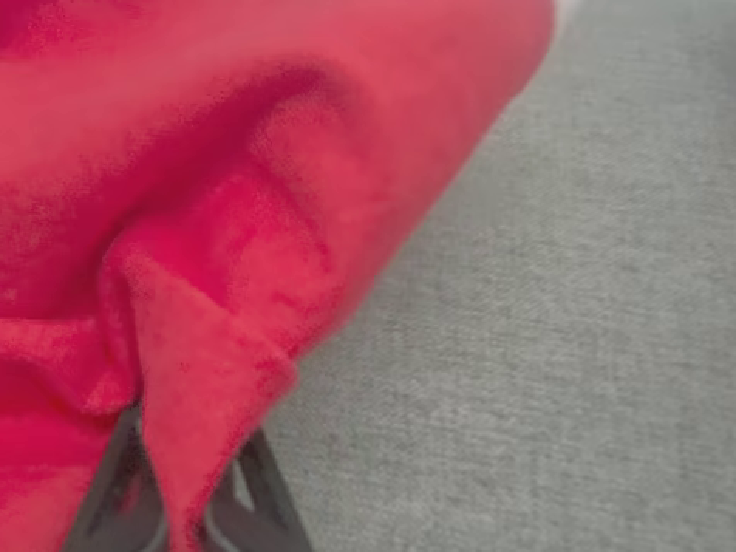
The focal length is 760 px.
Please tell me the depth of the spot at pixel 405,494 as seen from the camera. 5 inches.
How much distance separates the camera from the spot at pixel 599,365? 6 inches.
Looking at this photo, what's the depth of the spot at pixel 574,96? 8 inches.
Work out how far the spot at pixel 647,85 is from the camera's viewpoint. 8 inches.
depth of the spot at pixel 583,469 5 inches.
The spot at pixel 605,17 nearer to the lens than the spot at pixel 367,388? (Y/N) N.
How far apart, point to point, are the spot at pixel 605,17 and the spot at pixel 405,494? 6 inches.
